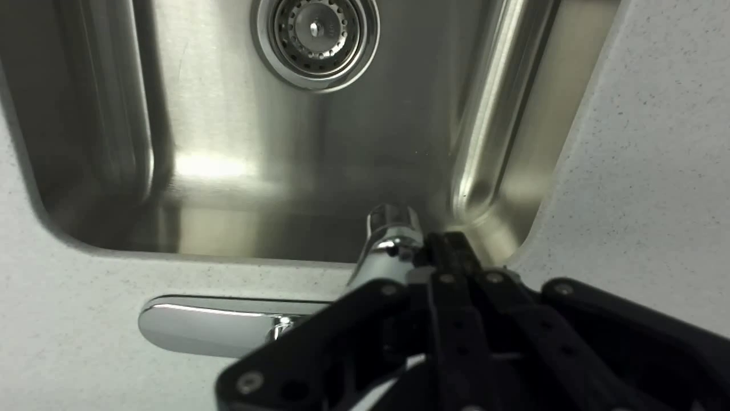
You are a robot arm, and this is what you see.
farther from camera: the drain strainer near (316, 36) or the spot at (102, 337)?
=> The drain strainer near (316, 36).
farther from camera: the spot at (190, 48) or the spot at (608, 149)?
=> The spot at (190, 48).
farther from camera: the spot at (346, 91) or the spot at (72, 88)?
=> The spot at (346, 91).
Tell me if the spot at (368, 42) is nearer to the camera than 70 centimeters.
=> Yes.
Tell me the distance from the viewpoint to the spot at (130, 73).
=> 40.2 centimeters.
I'd like to know the distance between the drain strainer near (316, 36) and the spot at (102, 337).
=> 34.2 centimeters.
